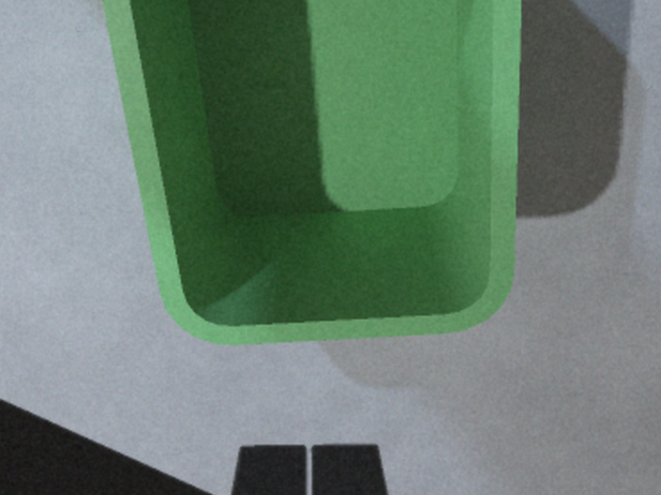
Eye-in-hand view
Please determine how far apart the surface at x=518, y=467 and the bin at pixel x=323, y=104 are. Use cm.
19
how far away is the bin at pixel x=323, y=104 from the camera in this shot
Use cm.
29
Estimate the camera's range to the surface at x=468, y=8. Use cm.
25
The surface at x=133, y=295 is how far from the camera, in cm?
33
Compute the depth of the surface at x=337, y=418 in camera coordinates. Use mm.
364
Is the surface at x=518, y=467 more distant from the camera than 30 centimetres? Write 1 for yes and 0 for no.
1
